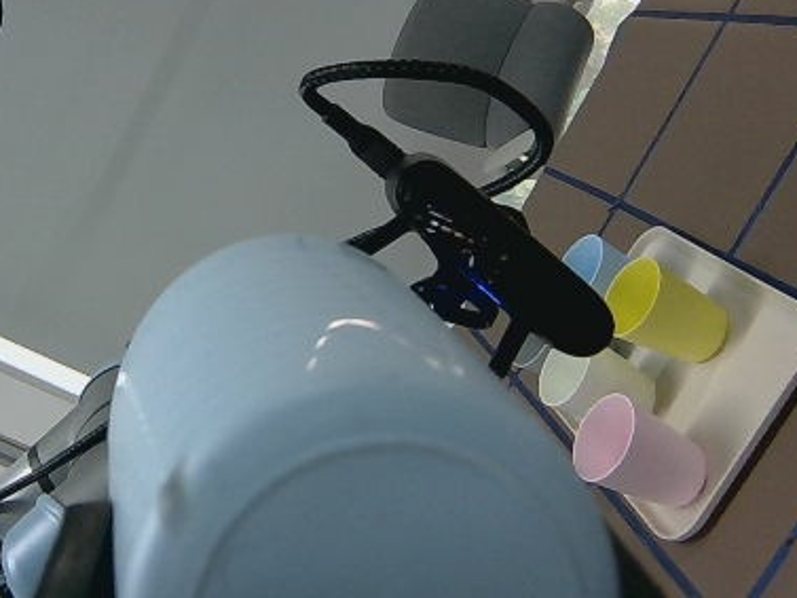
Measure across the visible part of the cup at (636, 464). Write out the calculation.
True span ≈ 6.6 cm
Opposite edges: (623, 492), (660, 418)
Span in the image = √((660 - 623)² + (492 - 418)²) = 83 px
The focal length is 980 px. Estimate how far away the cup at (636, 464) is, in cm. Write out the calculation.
Distance = focal length · true span / span in the image = 980 · 6.6 / 83 = 77.9 cm
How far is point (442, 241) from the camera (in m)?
0.333
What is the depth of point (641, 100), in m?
1.202
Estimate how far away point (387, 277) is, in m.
0.169
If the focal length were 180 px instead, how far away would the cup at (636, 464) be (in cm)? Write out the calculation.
Distance = focal length · true span / span in the image = 180 · 6.6 / 83 = 14.3 cm
